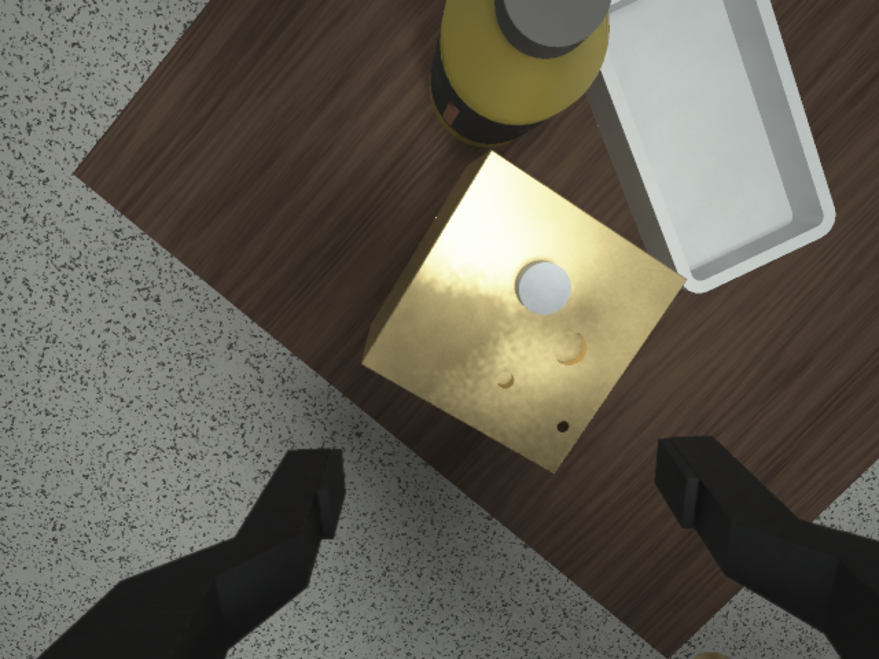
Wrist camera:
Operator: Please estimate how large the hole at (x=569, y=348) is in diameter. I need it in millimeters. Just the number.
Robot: 14
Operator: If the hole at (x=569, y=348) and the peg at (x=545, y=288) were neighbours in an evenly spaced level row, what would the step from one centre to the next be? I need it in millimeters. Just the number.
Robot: 28
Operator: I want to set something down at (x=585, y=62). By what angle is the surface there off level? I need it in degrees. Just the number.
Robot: 60
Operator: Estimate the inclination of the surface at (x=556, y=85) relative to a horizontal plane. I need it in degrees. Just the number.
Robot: 60
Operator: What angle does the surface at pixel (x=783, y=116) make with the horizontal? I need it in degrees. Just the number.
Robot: 90
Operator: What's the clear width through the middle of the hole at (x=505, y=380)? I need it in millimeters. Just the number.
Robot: 7
